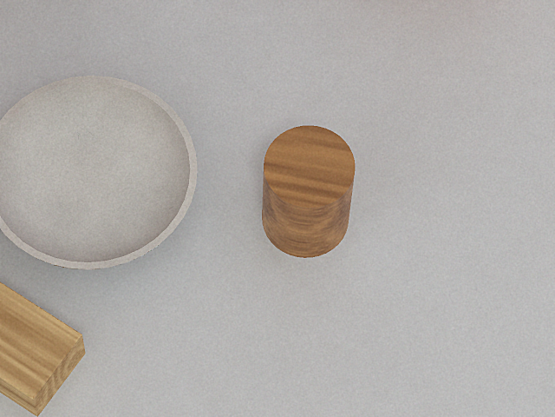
(1) How far back from the lens is the spot at x=96, y=182 in centimetres? Leave out the unit.
Solution: 86.7
(2) Estimate the distance that separates the spot at x=96, y=182 and the bowl at x=93, y=172. (in centimetres) Leave out the unit.
Solution: 0.5
(3) Distance of the cylinder at x=307, y=190 from the lens in centimetres? Leave out the unit.
Solution: 81.8
(4) How far is the bowl at x=93, y=172 from me, looking through this camera in centimetres? Leave out the unit.
Solution: 86.9
(5) Please report the distance between the lens and the spot at x=103, y=124. (in centimetres) Leave out the unit.
Solution: 87.6
